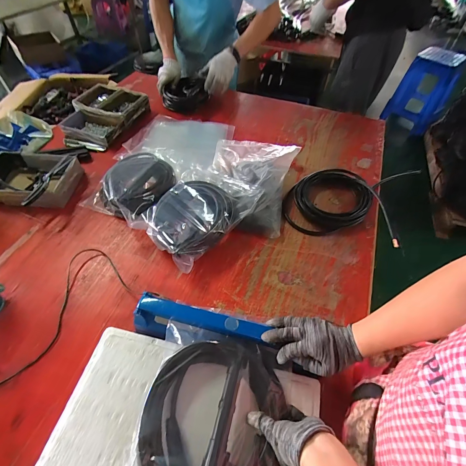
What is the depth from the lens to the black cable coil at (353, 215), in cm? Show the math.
Opposite edges: (282, 214), (420, 170)
Physical size parallel to the image plane ≈ 44.8 cm
Size in the image = √((420 - 282)² + (214 - 170)²) = 145 px
Focal length ≈ 270 px
Distance = focal length · physical size / size in the image = 270 · 44.8 / 145 = 83.4 cm
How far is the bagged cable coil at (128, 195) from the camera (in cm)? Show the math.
Opposite edges: (153, 154), (112, 215)
Physical size parallel to the image plane ≈ 23.1 cm
Size in the image = √((153 - 112)² + (215 - 154)²) = 73 px
Distance = focal length · physical size / size in the image = 270 · 23.1 / 73 = 85.4 cm
